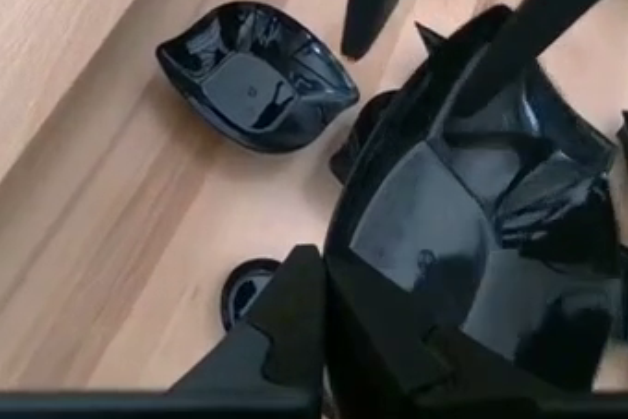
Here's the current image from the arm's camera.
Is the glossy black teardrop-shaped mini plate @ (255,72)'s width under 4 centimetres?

No.

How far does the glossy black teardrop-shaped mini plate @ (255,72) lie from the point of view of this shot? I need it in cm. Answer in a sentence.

Looking through the camera, the glossy black teardrop-shaped mini plate @ (255,72) is about 31.4 centimetres away.

